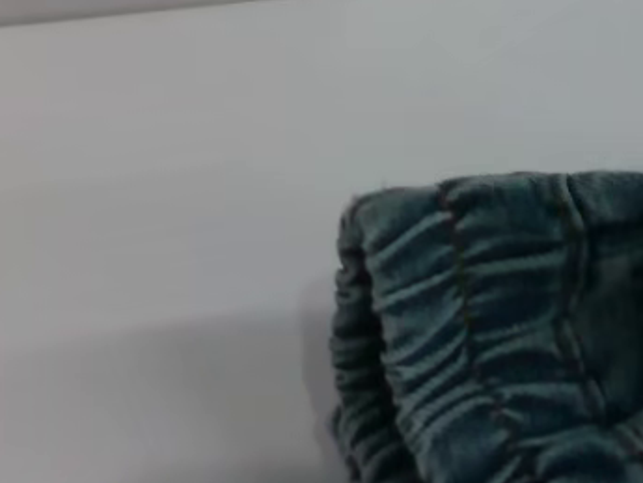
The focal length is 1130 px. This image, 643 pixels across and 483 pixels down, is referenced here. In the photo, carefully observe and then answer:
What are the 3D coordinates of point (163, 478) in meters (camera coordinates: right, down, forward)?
(-0.039, 0.058, 0.282)

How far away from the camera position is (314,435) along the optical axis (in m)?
0.29

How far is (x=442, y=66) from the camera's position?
363 millimetres

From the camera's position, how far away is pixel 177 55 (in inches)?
14.20

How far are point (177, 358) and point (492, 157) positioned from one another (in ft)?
0.37

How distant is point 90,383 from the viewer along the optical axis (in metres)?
0.30

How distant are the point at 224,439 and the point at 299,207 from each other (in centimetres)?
7.5

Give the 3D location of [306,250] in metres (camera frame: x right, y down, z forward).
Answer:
(-0.004, 0.003, 0.322)

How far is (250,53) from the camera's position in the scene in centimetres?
36.3

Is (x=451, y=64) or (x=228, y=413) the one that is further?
(x=451, y=64)

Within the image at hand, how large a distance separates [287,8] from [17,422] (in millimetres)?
163

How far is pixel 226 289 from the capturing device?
1.028ft

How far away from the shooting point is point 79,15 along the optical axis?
1.198ft

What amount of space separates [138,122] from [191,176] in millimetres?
26

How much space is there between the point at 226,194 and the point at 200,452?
0.08m

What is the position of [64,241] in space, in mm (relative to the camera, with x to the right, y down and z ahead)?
(-72, 0, 320)

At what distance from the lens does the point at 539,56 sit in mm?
366

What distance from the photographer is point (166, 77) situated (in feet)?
1.17

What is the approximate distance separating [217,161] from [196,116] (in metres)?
0.02

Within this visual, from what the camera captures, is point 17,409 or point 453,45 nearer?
point 17,409
